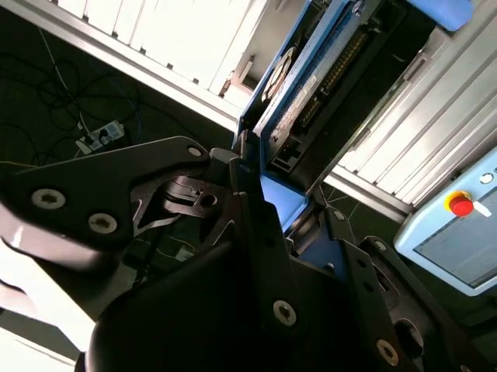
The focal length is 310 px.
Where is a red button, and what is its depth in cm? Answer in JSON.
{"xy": [461, 207], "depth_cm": 44.5}
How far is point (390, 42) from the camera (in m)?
0.111
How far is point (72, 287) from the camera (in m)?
0.064
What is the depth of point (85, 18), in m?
0.397
